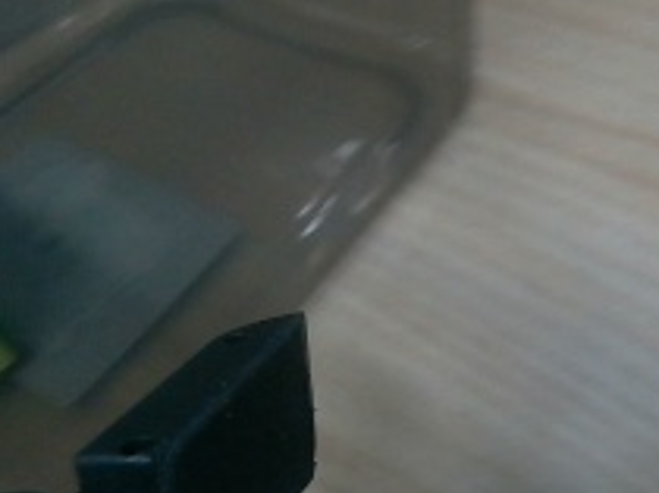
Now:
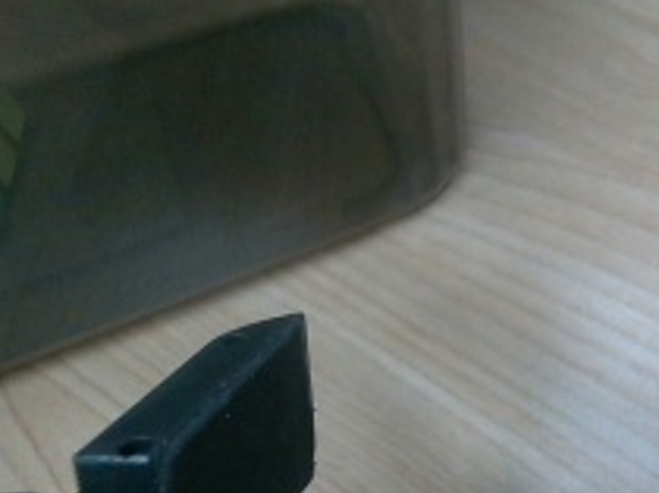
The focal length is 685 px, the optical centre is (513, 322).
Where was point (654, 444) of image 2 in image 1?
[402, 249]
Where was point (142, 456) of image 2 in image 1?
on the gripper
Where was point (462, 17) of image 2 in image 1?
out of view
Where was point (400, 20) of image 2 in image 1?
out of view
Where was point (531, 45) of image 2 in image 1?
out of view
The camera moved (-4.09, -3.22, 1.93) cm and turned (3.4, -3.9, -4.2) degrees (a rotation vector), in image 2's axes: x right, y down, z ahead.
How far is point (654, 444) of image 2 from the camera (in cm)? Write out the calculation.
In image 1: (402, 249)
Lens distortion: small
With the camera's turn undone = (402, 249) rotated by (-3.4, 3.9, 4.2) degrees = (454, 284)
Disparity in x = 454 - 654 = -200 px
Pixels from centre = 454 - 513 = -59 px
Depth = (focal length × move right - pixels from centre × move ahead) / disparity = (685 × (-4.09) - (-59) × 1.93) / (-200) = (-2801.65 - (-113.87)) / (-200) = -2687.78 / (-200) = 13.4 cm
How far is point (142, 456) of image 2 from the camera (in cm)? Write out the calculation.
In image 1: it moves with the camera, so can't triangulate
Depth by eye ≈ 6.0 cm
